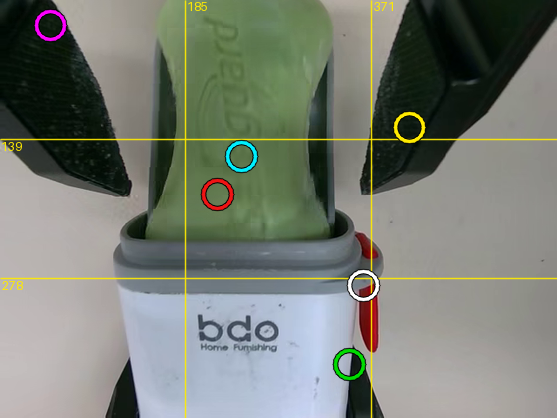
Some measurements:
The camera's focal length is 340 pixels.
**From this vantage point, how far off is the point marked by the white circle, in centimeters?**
8.3 centimeters.

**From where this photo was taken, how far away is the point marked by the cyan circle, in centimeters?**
7.7 centimeters.

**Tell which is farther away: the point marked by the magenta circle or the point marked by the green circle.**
The point marked by the green circle.

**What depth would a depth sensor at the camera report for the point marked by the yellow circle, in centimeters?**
6.8 centimeters.

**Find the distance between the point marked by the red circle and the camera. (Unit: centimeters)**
7.6 centimeters.

